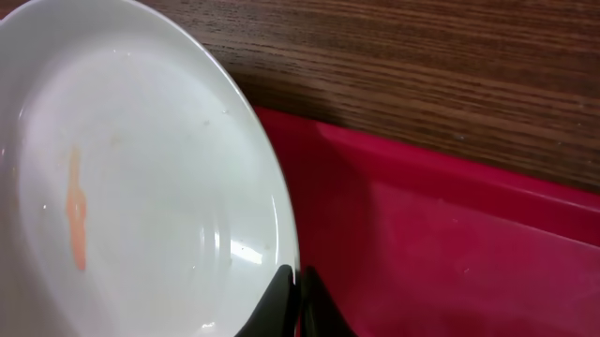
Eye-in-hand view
What depth would a depth sensor at the camera report for the spot at (427, 97)? Answer in cm.
11.4
What depth would a depth sensor at the camera report for the spot at (224, 114)? Answer in cm.
11.4
What depth would a depth sensor at the camera report for the white plate @ (141, 187)? Answer in cm.
13.4
What depth would a depth sensor at the camera report for the spot at (497, 145)? Answer in cm.
10.7
What depth would a depth sensor at the camera report for the spot at (271, 320)? Answer in cm.
6.1
